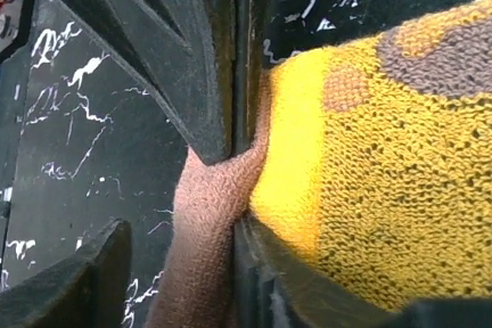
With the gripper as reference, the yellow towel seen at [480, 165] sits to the right.
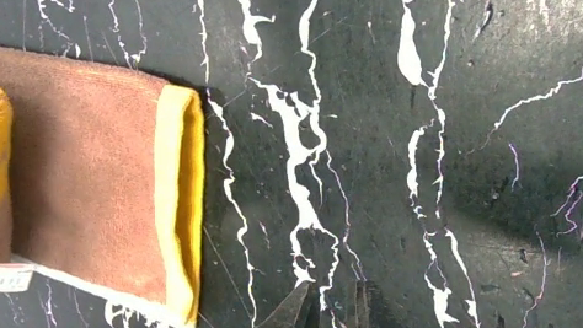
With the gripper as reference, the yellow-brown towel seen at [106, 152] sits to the left.
